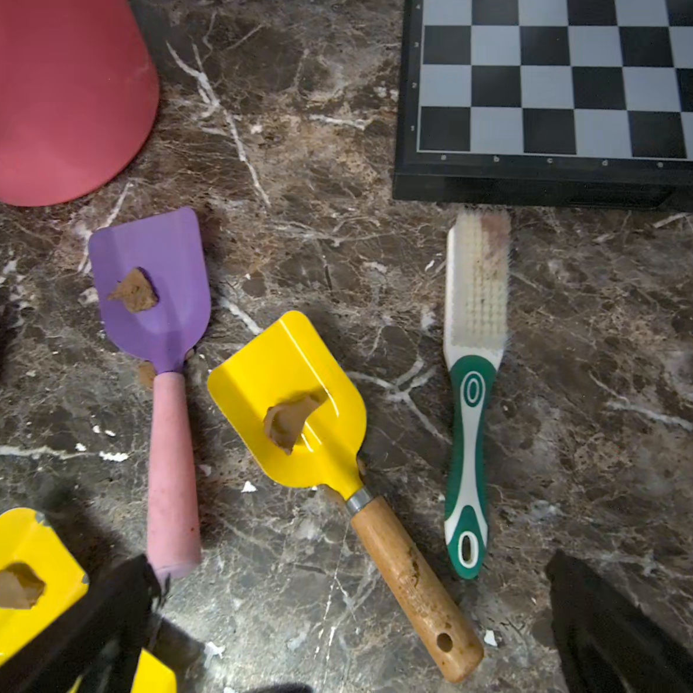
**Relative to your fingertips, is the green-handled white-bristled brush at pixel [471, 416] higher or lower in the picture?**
Higher.

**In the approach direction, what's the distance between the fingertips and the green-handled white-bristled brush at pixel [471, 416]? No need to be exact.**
12 cm.

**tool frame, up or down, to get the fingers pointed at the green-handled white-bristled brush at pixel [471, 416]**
Down.

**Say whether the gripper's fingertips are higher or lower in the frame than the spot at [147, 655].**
Higher.

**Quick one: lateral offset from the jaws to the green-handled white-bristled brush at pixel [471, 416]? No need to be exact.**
Right 7 cm.

